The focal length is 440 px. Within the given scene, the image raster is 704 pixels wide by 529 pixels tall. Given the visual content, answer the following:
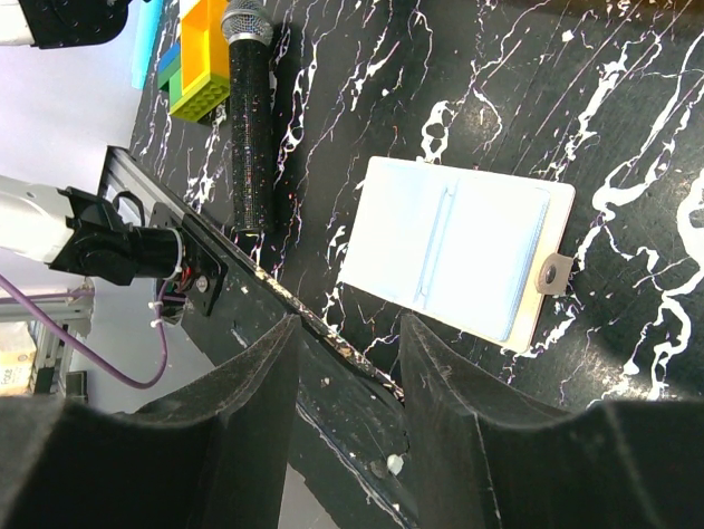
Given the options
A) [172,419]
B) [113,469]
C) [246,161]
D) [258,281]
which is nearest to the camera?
[113,469]

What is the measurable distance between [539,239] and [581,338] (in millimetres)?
62

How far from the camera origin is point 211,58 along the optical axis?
46.3 cm

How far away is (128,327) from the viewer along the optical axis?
2.189ft

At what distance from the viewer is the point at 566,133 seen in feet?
0.838

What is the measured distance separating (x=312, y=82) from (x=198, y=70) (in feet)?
0.551

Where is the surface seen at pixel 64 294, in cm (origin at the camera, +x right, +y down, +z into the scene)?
(-51.3, 5.3, 77.4)

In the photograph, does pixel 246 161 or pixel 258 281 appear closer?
pixel 246 161

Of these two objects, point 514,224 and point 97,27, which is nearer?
point 514,224

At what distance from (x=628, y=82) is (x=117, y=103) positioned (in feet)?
2.376

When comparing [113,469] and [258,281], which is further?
[258,281]

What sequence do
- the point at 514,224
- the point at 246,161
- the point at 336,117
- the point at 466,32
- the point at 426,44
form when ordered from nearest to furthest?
the point at 514,224
the point at 466,32
the point at 426,44
the point at 336,117
the point at 246,161

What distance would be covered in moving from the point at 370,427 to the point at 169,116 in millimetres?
499

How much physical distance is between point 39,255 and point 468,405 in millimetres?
471

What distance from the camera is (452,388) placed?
0.084 metres

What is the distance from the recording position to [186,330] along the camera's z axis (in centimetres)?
54.6

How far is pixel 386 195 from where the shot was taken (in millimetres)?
340

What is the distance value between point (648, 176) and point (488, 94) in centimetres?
11.3

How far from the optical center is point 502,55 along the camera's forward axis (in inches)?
11.19

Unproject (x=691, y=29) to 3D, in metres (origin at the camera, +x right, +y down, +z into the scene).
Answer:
(0.170, -0.118, 0.218)

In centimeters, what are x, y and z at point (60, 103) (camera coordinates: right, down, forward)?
(-43.8, -24.2, 65.5)

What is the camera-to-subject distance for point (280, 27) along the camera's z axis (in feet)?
1.456

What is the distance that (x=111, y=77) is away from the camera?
0.679 meters
